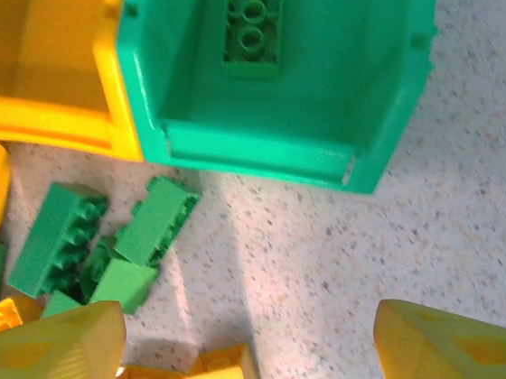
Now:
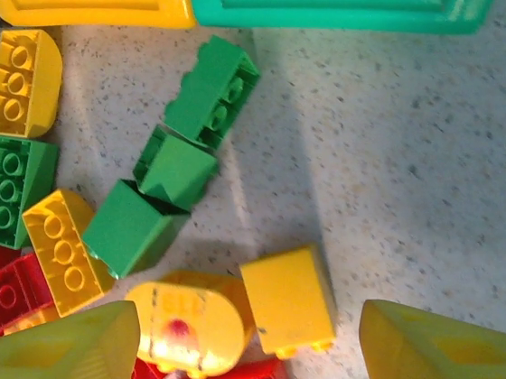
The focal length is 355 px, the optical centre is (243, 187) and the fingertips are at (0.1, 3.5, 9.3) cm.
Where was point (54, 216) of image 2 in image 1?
[4, 321]
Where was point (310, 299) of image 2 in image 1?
out of view
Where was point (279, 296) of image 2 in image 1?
out of view
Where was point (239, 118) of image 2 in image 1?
[183, 231]
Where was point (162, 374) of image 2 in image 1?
out of view
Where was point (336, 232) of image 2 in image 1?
[264, 334]
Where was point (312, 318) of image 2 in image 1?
out of view
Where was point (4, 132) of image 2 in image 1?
out of view
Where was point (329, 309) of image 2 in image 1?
out of view
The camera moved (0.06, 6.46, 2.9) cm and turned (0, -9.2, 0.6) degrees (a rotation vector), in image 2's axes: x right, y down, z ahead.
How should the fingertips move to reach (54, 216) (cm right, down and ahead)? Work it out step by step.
In image 1: (4, 321)
Lens distortion: small
With the camera's turn undone = (4, 321) rotated by (0, 9.2, -0.6) degrees = (81, 311)
Parallax in y = 311 - 216 = 95 px
Pixels from centre = 311 - 187 = 124 px
Depth = (focal length * move down - pixels from centre * move ahead) / parallax = (355 * 6.46 - 124 * 2.9) / 95 = (2293.3 - 359.6) / 95 = 1933.7 / 95 = 20.4 cm
Right of the camera = (x - centre x) * depth / focal length = (54 - 243) * 20.4 / 355 = -10.9 cm
Down from the camera = (y - centre y) * depth / focal length = (216 - 187) * 20.4 / 355 = 1.7 cm
From the fingertips = (right, down, depth) - fingertips = (-10.9, 1.7, 20.4) - (0.1, 3.5, 9.3) = (-11.0, -1.8, 11.1) cm
Would closing now pinch that exact spot? no
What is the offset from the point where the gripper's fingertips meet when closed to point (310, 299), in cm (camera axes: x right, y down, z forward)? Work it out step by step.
In image 1: out of view, so can't triangulate
Depth ~ 14.5 cm
Right of the camera = (x - centre x) * depth / focal length = (310 - 243) * 14.5 / 355 = 2.7 cm
Down from the camera = (y - centre y) * depth / focal length = (299 - 187) * 14.5 / 355 = 4.6 cm
From the fingertips = (right, down, depth) - fingertips = (2.7, 4.6, 14.5) - (0.1, 3.5, 9.3) = (2.6, 1.1, 5.2) cm
Would closing now pinch that exact spot? no
